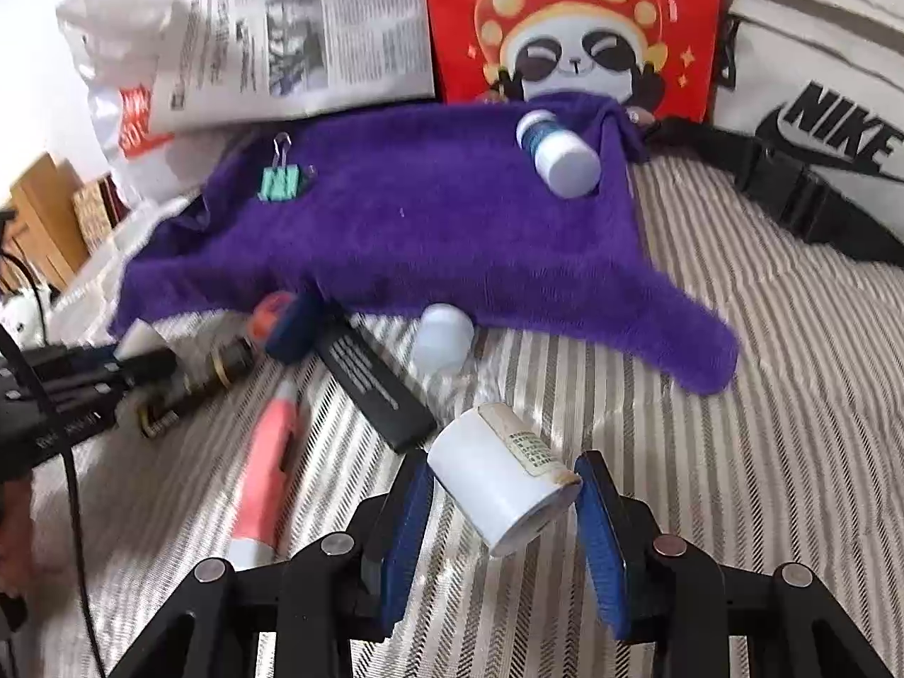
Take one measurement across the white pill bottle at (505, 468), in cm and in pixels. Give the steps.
True size ≈ 2.7 cm
Opposite edges: (460, 508), (540, 438)
Size in pixels = √((540 - 460)² + (508 - 438)²) = 106 px
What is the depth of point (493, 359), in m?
0.187
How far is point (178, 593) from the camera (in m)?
0.051
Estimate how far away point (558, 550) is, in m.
0.132
